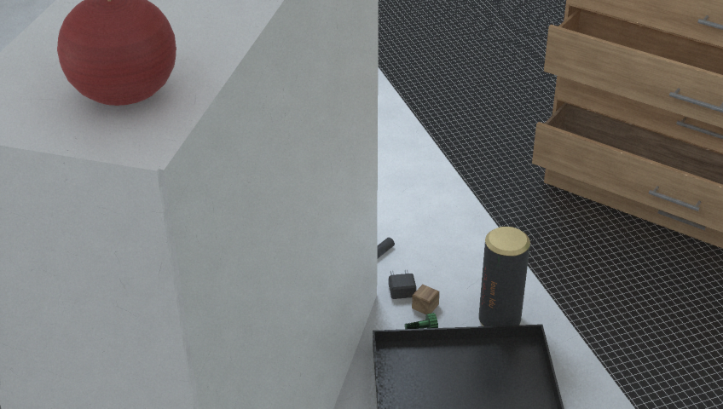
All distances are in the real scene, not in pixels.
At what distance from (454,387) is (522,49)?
2.623 m

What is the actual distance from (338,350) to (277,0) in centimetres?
50.7

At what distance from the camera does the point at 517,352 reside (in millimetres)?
1299

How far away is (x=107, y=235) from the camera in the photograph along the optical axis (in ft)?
2.259

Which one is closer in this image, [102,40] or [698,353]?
[102,40]

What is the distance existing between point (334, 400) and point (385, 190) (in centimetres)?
41.7

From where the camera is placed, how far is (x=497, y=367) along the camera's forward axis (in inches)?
50.38

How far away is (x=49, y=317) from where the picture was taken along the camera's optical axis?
75.4cm

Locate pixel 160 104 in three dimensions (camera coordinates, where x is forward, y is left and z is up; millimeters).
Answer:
(703, 132, 66)

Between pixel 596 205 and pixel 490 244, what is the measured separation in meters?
1.844

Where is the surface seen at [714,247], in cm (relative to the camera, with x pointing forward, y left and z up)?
(288.2, -95.2, -11.6)

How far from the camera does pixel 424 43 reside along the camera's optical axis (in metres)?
3.769

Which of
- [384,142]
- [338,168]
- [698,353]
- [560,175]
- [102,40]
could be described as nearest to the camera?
[102,40]

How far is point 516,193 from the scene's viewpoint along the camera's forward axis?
3075 millimetres

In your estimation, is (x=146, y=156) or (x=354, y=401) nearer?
(x=146, y=156)

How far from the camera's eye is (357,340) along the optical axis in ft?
4.297

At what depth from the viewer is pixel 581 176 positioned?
2853 mm
